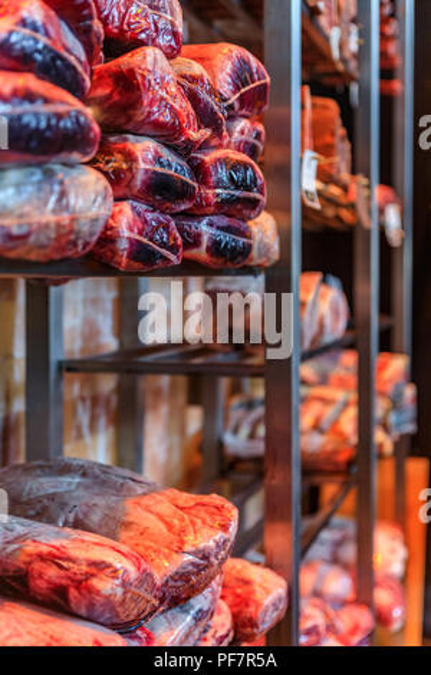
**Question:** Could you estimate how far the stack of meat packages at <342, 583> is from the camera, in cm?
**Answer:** 362.5 cm

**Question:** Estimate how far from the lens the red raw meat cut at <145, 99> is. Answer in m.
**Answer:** 1.946 m

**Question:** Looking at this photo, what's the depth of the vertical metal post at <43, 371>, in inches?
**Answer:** 106.4 in

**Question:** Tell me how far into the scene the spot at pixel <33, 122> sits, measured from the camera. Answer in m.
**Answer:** 1.704 m

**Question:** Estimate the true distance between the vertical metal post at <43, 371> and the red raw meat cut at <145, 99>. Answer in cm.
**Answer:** 91.8 cm

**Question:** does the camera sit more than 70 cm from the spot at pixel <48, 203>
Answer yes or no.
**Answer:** yes

